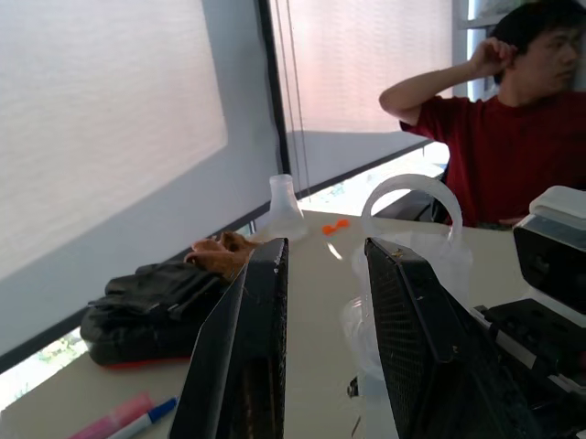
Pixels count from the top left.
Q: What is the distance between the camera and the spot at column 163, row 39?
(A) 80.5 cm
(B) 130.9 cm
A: A
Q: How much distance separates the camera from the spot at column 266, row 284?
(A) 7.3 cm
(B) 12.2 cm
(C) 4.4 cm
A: A
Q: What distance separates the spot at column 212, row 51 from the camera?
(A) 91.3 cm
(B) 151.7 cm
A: A
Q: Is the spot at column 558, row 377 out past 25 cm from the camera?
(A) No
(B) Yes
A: A
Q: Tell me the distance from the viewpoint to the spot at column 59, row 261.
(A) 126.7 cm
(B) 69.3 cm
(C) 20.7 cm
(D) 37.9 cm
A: B
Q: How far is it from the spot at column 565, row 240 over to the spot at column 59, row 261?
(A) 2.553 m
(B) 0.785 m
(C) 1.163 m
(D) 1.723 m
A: B
